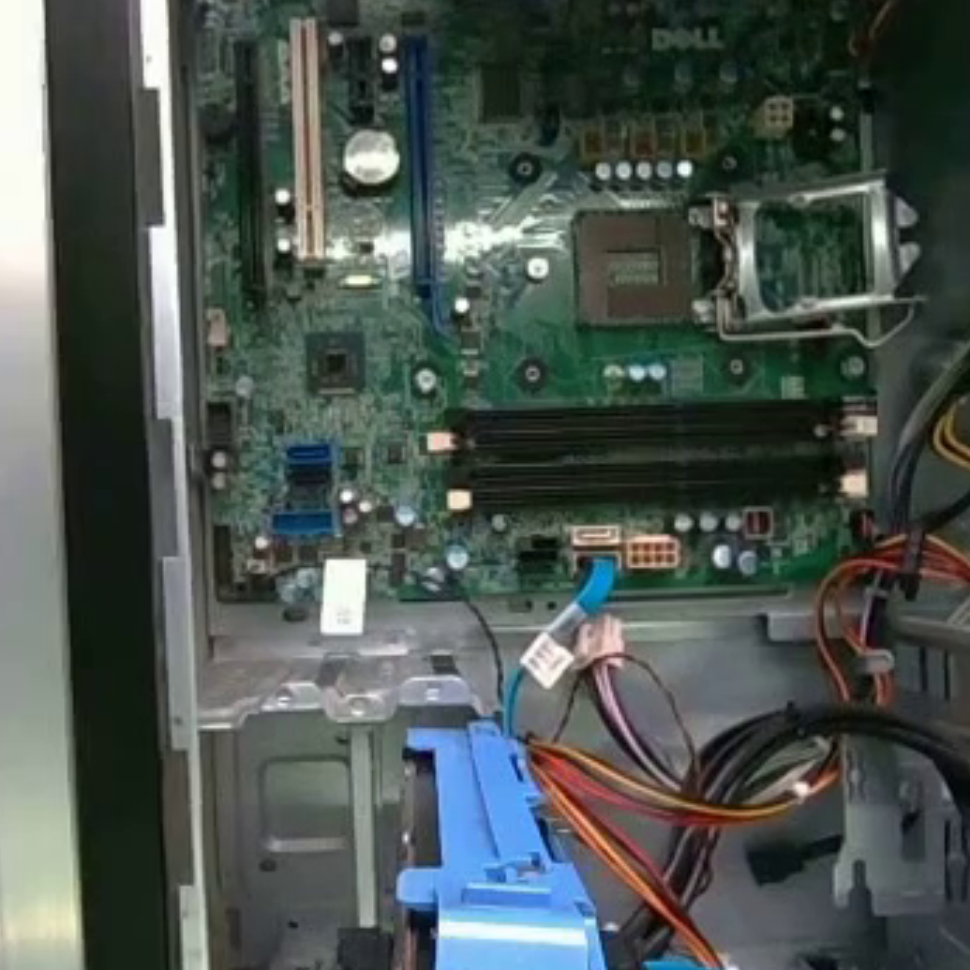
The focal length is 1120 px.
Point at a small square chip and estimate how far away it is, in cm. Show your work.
Pixel: (631, 251)
Opposite edges: (578, 269), (691, 265)
Size in the image = √((691 − 578)² + (269 − 265)²) = 113 px
True size ≈ 4.1 cm
Distance = focal length × true size / size in the image = 1120 × 4.1 / 113 = 40.6 cm
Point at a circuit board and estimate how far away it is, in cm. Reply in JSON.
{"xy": [456, 170], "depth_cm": 40.7}
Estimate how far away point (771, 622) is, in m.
0.41
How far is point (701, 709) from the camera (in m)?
0.42
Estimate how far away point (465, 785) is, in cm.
19.9
